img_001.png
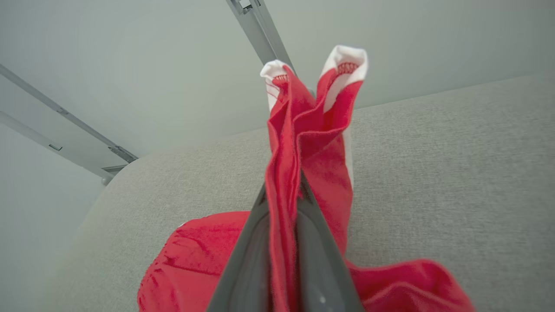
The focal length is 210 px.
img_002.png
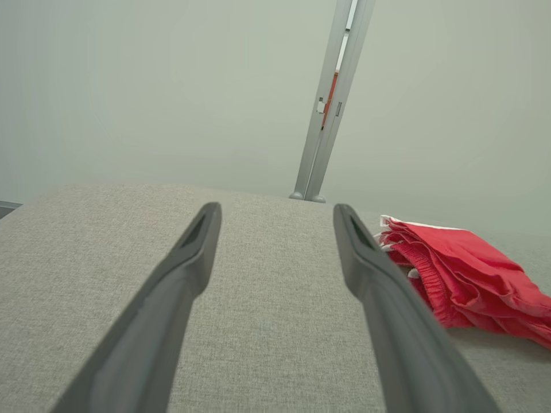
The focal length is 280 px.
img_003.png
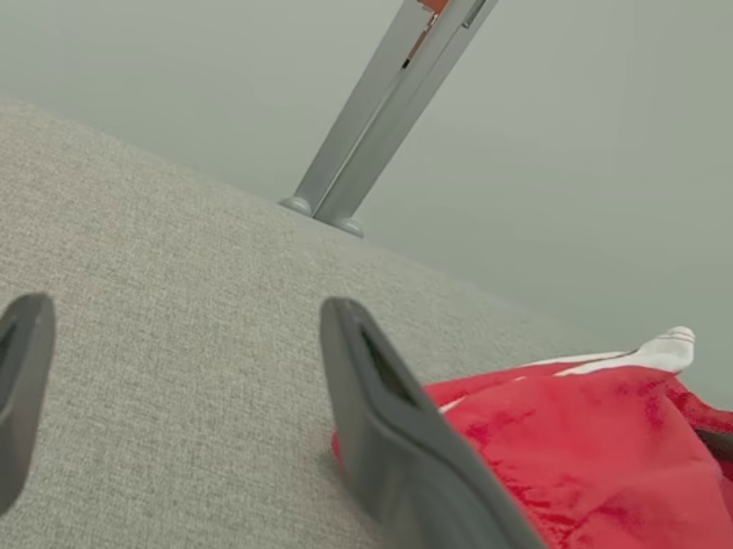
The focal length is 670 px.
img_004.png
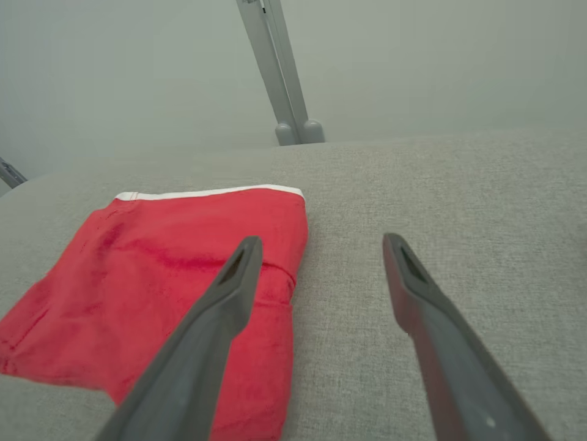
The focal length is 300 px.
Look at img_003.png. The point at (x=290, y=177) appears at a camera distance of 0.743 meters.
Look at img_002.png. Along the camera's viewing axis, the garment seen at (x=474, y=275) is 0.256 meters out.
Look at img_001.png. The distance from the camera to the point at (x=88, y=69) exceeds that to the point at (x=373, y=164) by 0.490 meters.
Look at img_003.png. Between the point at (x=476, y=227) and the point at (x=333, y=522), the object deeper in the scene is the point at (x=476, y=227).
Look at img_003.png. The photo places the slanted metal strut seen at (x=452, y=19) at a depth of 0.676 meters.
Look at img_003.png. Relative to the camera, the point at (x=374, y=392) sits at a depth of 0.090 meters.
